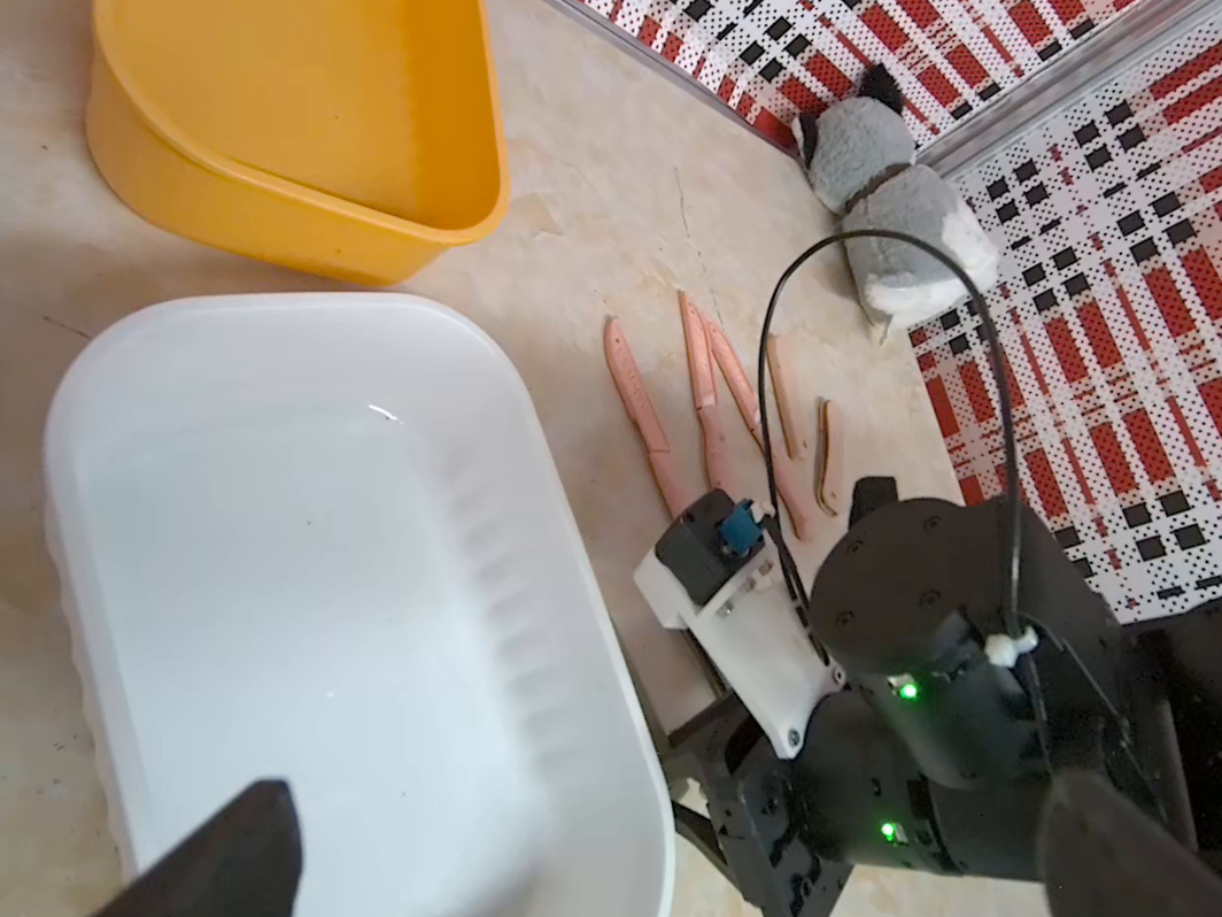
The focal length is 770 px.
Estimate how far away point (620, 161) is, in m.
0.57
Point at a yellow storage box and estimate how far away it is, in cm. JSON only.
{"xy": [292, 74], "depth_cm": 38.2}
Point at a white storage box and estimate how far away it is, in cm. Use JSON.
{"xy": [338, 614], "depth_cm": 29.8}
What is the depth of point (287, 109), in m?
0.37
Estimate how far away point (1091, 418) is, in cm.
78.9
